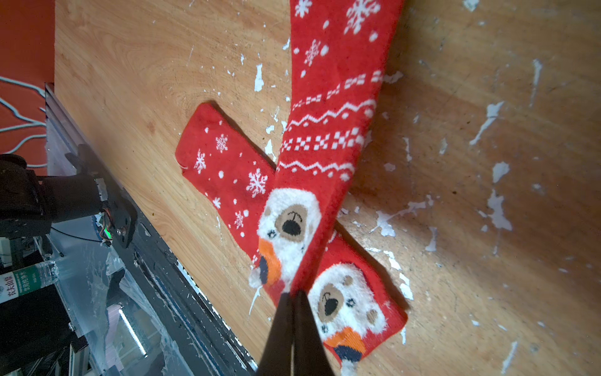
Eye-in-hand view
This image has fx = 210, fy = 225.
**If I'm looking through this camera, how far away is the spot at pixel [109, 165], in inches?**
Approximately 13.4 in.

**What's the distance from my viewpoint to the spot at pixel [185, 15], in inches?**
Approximately 8.3 in.

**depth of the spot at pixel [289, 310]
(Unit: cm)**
Approximately 8.1 cm.

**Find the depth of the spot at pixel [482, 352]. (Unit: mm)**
Approximately 119 mm.

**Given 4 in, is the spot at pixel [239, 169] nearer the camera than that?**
Nope.

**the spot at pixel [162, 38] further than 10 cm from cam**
Yep.

